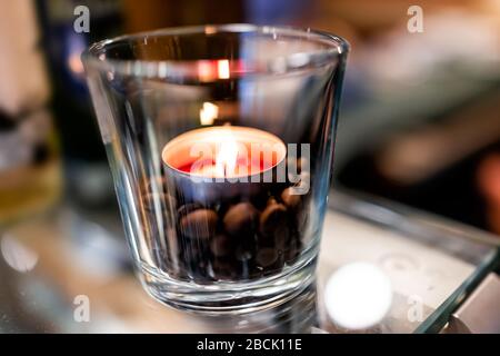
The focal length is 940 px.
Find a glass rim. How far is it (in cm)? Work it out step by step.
Pixel: (188, 68)
Opposite edges: (81, 57), (348, 46)
Apparent span = sqrt((348 - 81)^2 + (57 - 46)^2) = 267 px
Actual span ≈ 7.8 cm
Depth = focal length * actual span / apparent span = 940 * 7.8 / 267 = 27.5 cm
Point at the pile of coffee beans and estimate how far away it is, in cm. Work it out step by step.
Pixel: (229, 233)
Opposite edges: (151, 237), (305, 228)
Apparent span = sqrt((305 - 151)^2 + (237 - 228)^2) = 154 px
Actual span ≈ 4.8 cm
Depth = focal length * actual span / apparent span = 940 * 4.8 / 154 = 29.3 cm
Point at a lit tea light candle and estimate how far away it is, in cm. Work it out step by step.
Pixel: (223, 152)
Opposite edges: (162, 155), (286, 150)
Apparent span = sqrt((286 - 162)^2 + (155 - 150)^2) = 124 px
Actual span ≈ 4.0 cm
Depth = focal length * actual span / apparent span = 940 * 4.0 / 124 = 30.3 cm
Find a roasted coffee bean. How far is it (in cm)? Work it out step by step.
Pixel: (199, 224)
Opposite edges: (180, 228), (217, 219)
Apparent span = sqrt((217 - 180)^2 + (228 - 219)^2) = 38 px
Actual span ≈ 1.2 cm
Depth = focal length * actual span / apparent span = 940 * 1.2 / 38 = 29.7 cm
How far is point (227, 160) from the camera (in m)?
0.298
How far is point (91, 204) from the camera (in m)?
0.395
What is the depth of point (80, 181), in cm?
41.0
